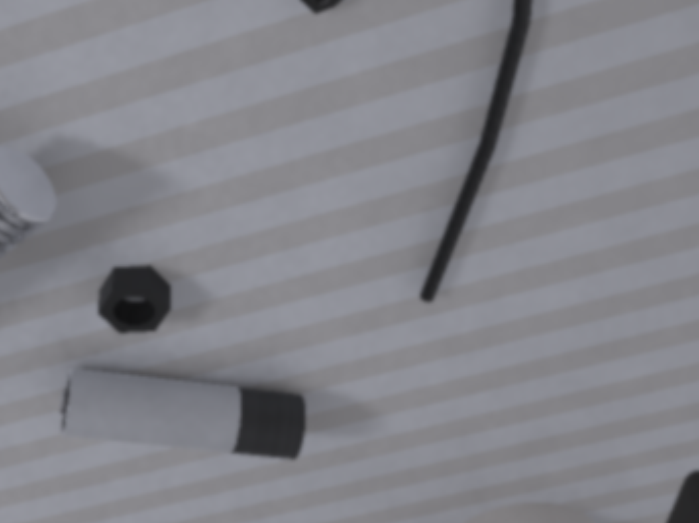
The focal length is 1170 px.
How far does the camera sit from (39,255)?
0.931 feet

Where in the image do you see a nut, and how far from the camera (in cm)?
[135,312], 29.6 cm

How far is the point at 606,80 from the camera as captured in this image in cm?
26.4

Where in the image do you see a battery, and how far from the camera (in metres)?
(182, 414), 0.310 metres

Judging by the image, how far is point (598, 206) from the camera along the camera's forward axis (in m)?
0.292

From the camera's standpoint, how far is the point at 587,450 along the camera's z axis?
365 mm

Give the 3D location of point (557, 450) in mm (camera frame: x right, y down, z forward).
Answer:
(63, 58, 364)

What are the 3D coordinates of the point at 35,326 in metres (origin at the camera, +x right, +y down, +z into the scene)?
(-0.083, 0.017, 0.302)

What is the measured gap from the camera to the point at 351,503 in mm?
374

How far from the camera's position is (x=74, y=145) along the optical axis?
0.856 feet

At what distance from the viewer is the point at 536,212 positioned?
0.291 meters

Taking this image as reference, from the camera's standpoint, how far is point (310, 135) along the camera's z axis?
266 mm
